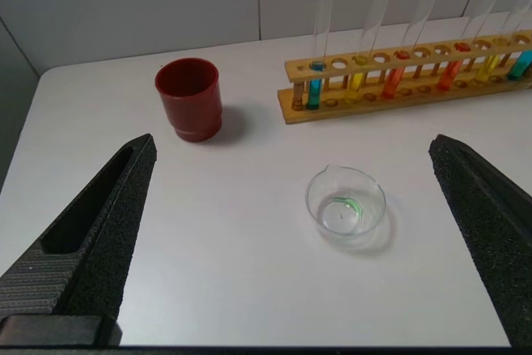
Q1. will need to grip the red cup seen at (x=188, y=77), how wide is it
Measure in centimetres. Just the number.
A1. 7

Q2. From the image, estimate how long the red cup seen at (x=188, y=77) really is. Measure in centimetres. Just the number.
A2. 11

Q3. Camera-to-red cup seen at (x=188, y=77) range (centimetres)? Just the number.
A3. 49

